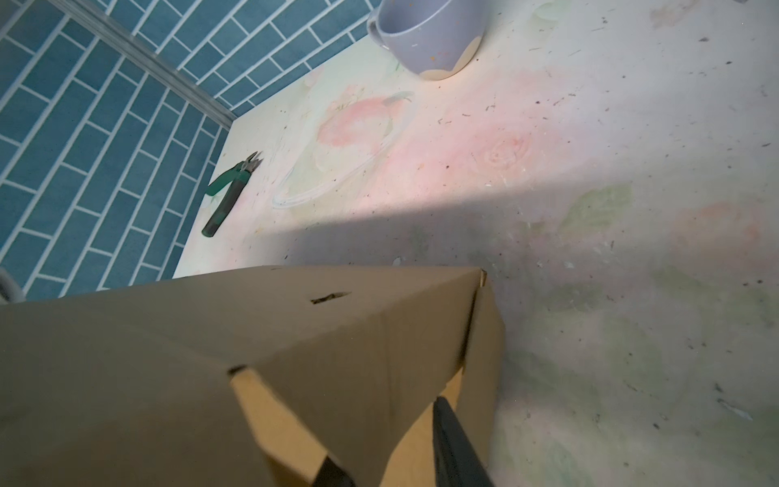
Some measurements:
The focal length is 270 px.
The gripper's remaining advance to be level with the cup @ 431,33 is 10.5 inches.
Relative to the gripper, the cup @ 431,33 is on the right.
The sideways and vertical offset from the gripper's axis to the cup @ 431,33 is 1.4 inches to the right and 5.8 inches up.
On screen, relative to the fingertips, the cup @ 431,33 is higher.
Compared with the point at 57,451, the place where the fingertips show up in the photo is higher.
